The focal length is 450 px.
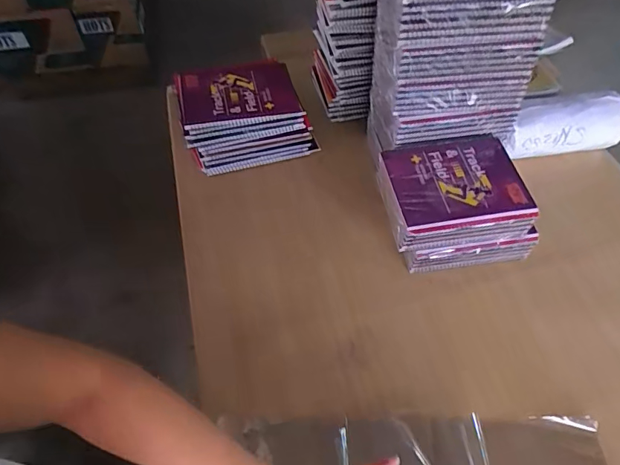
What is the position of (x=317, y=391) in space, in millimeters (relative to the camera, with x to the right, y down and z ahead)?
(10, 222, 623)

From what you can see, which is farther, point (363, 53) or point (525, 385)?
point (363, 53)

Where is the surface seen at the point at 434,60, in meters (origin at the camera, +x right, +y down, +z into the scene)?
(0.172, -0.238, 0.619)

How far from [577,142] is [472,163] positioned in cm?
30.1

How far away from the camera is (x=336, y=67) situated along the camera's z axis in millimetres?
852

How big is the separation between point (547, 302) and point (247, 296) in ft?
1.487

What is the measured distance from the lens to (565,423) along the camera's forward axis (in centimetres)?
58.5

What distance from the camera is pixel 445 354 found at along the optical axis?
624 mm

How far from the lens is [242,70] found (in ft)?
2.782

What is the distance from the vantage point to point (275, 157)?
871 mm

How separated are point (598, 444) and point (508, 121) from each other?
0.483 m

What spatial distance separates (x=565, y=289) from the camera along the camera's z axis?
2.197 ft

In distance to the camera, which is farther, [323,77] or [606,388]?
[323,77]

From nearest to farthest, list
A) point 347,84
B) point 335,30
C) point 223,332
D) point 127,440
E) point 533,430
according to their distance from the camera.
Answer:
point 127,440 < point 533,430 < point 223,332 < point 335,30 < point 347,84

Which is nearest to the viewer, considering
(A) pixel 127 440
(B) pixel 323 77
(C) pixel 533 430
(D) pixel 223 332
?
(A) pixel 127 440

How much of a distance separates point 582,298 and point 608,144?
0.387m

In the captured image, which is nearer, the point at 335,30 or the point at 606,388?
the point at 606,388

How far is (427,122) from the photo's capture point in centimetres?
70.7

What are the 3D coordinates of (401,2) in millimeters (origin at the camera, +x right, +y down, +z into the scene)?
(114, -286, 557)

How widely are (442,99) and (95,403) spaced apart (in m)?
0.594

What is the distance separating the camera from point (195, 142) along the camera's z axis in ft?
2.617

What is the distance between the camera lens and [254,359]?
2.125 feet

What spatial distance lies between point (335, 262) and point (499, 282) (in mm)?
263
